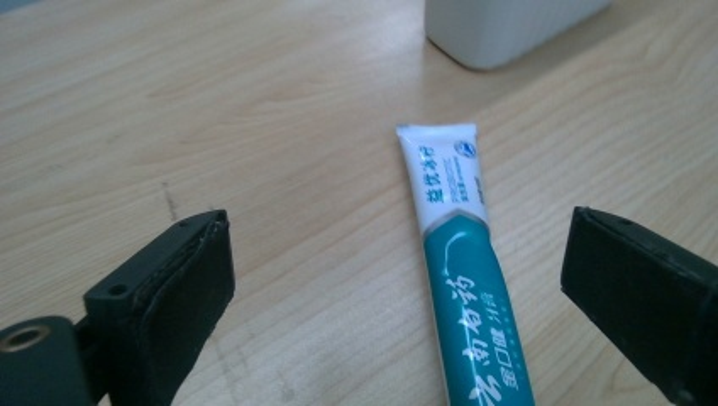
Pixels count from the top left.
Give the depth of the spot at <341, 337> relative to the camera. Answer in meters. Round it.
Around 0.17 meters.
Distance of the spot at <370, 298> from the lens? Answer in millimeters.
Around 176 millimeters.
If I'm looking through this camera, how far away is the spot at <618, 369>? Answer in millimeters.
Around 152 millimeters.
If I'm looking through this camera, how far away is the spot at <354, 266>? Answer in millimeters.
Around 184 millimeters.
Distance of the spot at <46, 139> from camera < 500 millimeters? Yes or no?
Yes.
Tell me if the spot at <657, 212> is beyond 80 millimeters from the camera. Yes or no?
Yes.
